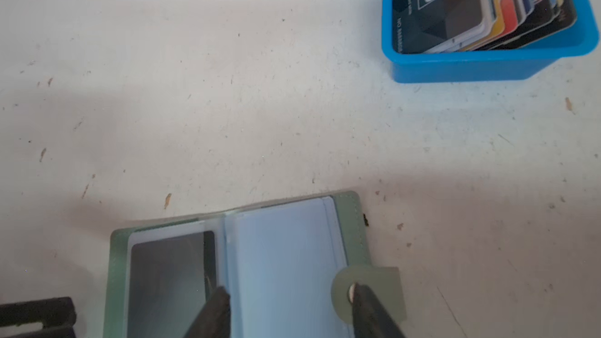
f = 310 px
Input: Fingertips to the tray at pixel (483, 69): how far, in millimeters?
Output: 146 millimeters
